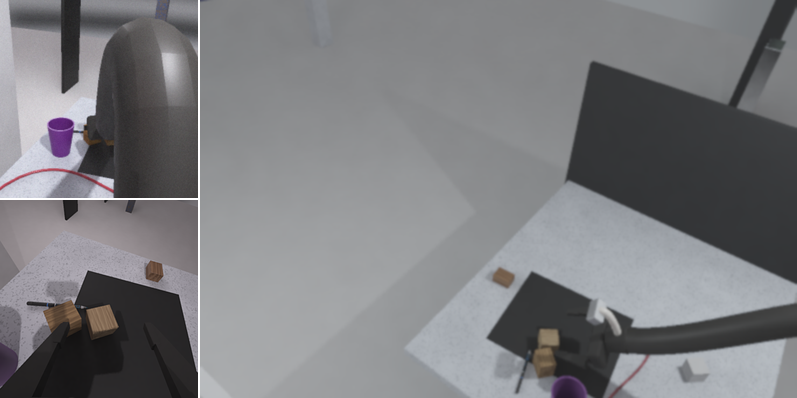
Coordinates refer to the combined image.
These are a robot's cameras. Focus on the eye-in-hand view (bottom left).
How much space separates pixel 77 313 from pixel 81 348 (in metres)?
0.062

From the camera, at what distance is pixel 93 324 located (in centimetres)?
16.2

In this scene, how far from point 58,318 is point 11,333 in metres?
0.092

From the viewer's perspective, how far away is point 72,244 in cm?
32.0

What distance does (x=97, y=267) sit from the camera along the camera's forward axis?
0.933 feet

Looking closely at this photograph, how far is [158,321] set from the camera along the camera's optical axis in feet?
0.737

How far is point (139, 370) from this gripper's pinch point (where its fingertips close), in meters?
0.107

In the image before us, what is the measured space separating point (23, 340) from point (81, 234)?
1.574m

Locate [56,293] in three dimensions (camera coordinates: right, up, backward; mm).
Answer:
(-85, 11, -229)

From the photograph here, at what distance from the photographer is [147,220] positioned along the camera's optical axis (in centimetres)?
202.4

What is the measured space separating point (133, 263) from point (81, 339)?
247mm

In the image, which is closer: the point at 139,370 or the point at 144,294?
the point at 139,370

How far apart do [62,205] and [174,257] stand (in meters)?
1.888

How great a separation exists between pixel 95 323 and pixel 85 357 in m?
0.058

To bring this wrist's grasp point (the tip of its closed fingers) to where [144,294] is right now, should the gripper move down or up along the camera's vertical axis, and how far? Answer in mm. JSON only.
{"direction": "up", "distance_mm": 40}

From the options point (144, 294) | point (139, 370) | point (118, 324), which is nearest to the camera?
point (139, 370)

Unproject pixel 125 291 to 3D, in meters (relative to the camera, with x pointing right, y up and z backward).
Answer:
(0.061, 0.018, -0.255)

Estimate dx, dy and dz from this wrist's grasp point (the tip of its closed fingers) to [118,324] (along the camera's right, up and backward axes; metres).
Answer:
(0.028, -0.017, -0.078)

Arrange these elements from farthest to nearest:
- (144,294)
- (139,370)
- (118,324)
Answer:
(144,294) → (118,324) → (139,370)

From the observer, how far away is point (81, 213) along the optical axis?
1776 millimetres

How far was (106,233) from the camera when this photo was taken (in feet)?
5.159

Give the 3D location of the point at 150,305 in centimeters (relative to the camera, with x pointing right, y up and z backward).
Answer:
(11.5, -1.4, -24.3)

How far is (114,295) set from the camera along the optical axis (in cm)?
24.5

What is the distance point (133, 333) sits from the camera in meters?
0.204
